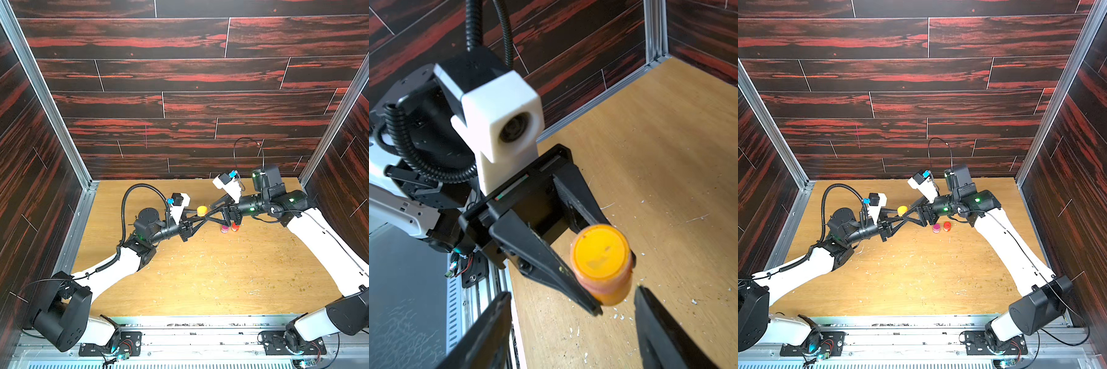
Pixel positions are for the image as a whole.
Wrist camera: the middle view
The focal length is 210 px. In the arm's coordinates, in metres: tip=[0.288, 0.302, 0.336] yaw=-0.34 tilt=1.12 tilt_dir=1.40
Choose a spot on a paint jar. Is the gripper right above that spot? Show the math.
Paint jar: at (604, 287)
Spot straight below the gripper: (590, 310)
Error right in the picture ≈ 0.014 m
Error up in the picture ≈ 0.008 m
Picture right, in the arm's axes = (cos(yaw), sin(yaw)) = (cos(-0.34), sin(-0.34)) = (0.943, -0.333)
Picture up, in the arm's axes = (-sin(yaw), cos(yaw)) = (0.333, 0.943)
Move = error right · picture right + error up · picture up = 0.014 · (0.943, -0.333) + 0.008 · (0.333, 0.943) = (0.016, 0.003) m
Goal = tip + move = (0.288, 0.302) + (0.016, 0.003) = (0.304, 0.305) m
Length of the move = √(0.016² + 0.003²) = 0.016 m
Lined up (within 0.02 m)? 0.016 < 0.02, so yes
